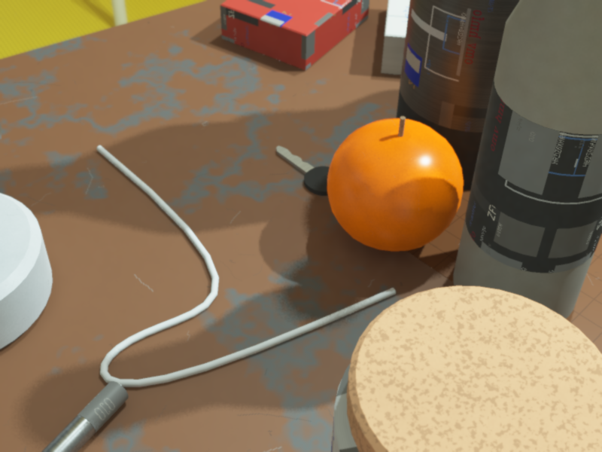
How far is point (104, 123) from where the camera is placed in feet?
1.647

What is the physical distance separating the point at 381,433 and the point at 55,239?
0.253 metres

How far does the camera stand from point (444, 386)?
243mm

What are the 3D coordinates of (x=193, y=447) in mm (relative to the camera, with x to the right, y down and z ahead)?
(-44, 91, 344)

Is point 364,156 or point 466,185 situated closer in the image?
point 364,156

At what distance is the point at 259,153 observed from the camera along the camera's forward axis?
0.484 m

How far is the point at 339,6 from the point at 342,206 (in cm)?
20.6

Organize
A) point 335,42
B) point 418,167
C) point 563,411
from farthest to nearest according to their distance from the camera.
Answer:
point 335,42
point 418,167
point 563,411

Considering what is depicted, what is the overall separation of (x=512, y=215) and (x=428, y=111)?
108 mm

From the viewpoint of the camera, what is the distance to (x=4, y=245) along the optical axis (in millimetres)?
377

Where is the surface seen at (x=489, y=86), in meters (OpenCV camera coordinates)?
(0.094, -0.069, 0.416)

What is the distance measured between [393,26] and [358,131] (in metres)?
0.151

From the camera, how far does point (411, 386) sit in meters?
0.243

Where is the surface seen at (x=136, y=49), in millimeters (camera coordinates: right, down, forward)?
(-110, -118, 562)

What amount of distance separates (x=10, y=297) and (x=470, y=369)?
8.31 inches

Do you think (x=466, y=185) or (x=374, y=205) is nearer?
(x=374, y=205)

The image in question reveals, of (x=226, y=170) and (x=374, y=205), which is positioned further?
(x=226, y=170)

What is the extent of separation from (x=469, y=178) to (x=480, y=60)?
2.93 inches

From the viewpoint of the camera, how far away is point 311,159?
1.577 feet

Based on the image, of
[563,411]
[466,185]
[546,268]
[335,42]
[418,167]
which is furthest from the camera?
[335,42]

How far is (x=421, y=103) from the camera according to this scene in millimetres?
440

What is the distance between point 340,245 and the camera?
43.0cm

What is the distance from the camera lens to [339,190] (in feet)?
1.313
